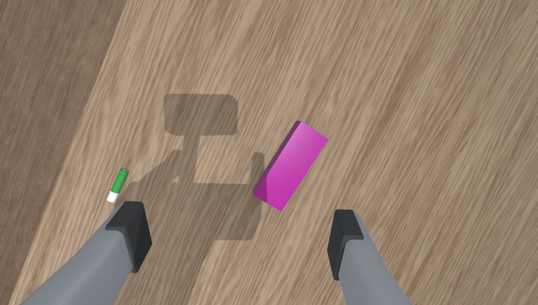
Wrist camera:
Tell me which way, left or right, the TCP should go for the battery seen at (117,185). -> left
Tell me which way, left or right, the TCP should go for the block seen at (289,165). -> right
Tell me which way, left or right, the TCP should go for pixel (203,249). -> left
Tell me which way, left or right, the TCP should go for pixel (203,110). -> left
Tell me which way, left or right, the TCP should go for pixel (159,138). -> left
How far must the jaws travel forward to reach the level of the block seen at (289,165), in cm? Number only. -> 20.7
